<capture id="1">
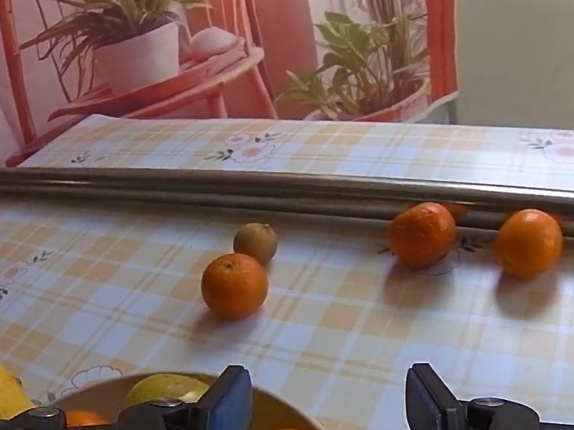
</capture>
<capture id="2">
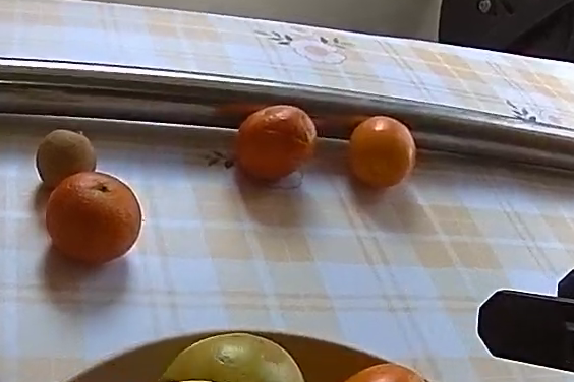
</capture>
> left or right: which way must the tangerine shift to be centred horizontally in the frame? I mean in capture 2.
Right.
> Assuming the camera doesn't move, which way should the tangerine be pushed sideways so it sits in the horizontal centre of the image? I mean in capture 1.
Left.
